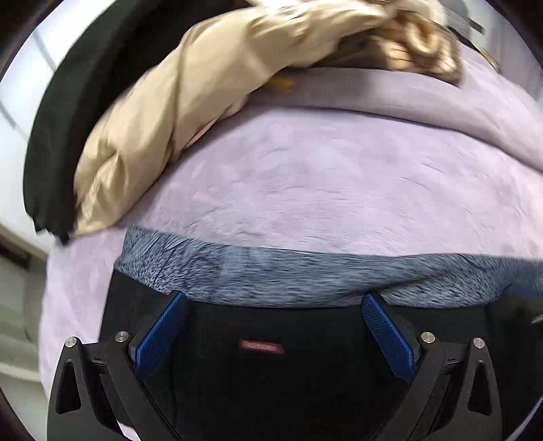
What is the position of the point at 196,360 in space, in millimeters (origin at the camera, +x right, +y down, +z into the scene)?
(-46, 77, 102)

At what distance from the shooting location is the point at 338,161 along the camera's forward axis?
14.7 centimetres

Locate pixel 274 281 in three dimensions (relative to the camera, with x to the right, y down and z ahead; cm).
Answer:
(0.1, 2.9, 11.7)

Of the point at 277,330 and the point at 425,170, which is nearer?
the point at 277,330

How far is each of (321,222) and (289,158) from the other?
5.9cm

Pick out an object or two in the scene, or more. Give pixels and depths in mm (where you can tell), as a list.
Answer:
- black garment (58, 141)
- lilac blanket (322, 190): 138 mm
- small red label (261, 347): 99 mm
- beige puffer jacket (163, 111): 128 mm
- grey fleecy lining band (306, 273)

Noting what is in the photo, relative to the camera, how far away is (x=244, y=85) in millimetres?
144

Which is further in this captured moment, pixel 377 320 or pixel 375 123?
pixel 375 123

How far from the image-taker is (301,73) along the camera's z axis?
0.597 feet

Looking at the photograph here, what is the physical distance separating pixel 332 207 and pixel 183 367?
0.140 m

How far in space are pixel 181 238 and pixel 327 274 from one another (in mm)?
106

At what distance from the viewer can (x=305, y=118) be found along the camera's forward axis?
0.571ft

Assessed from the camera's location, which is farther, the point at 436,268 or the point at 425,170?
the point at 425,170

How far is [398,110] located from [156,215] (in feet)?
0.842

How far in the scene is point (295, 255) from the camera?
12.5 centimetres

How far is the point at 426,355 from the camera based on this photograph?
0.052 m

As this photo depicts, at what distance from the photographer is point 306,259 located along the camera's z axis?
12.2 centimetres

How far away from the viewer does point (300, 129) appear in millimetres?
167
